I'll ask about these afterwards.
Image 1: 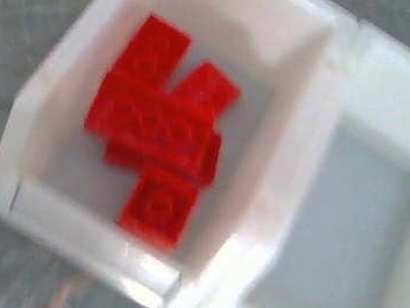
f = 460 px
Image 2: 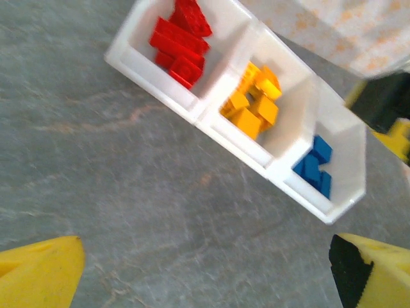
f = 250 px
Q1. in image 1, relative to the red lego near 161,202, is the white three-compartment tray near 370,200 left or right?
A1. right

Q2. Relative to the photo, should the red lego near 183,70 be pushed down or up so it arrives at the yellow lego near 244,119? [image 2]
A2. down

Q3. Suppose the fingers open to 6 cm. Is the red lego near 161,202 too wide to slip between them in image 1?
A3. no

